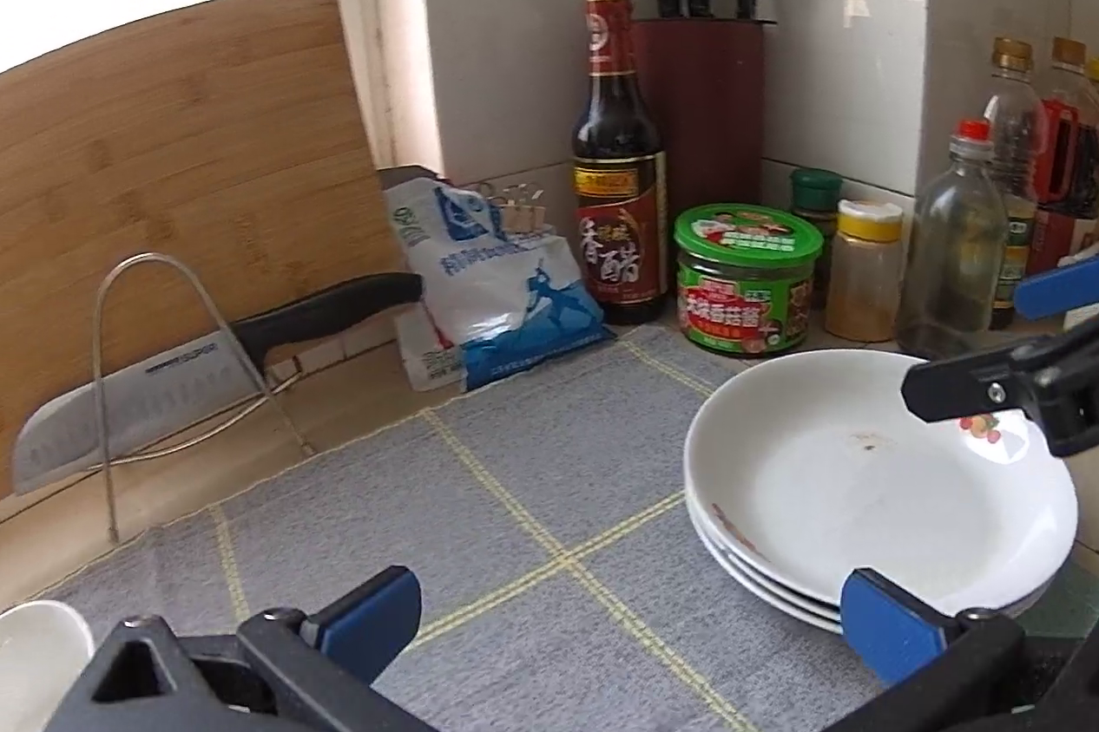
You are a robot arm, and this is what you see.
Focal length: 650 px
Q1. Is a finger opening of 0.051m wide enough for the green-lidded jar?
A1. No

Q2. Does the green-lidded jar have to move left or right to be centred horizontally in the picture?
A2. Left

